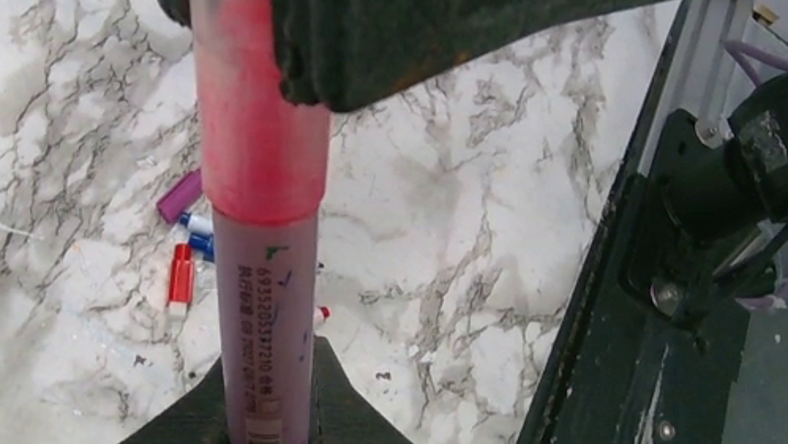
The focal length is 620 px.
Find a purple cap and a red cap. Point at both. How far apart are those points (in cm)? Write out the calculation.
Purple cap: pixel (185, 191), depth ≈ 34.8 cm
Red cap: pixel (182, 270), depth ≈ 32.8 cm
Offset across the image ≈ 4.4 cm
Depth offset = 34.8 - 32.8 = 2.0 cm
Total distance = √(offset across the image² + depth offset²) = √(4.4² + 2.0²) = 4.8 cm
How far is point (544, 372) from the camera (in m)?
0.398
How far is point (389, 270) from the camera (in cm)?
38.4
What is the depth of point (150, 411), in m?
0.309
